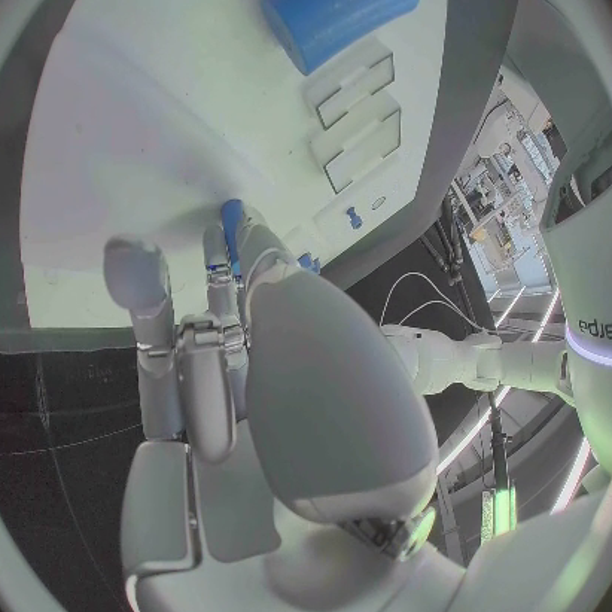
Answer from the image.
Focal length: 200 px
farther from viewpoint the spot at column 241, row 84 vs the spot at column 303, row 161: spot at column 303, row 161
the spot at column 183, row 304 camera distance (mm): 223
the spot at column 416, row 194 distance from the spot at column 303, row 161 (mm): 260
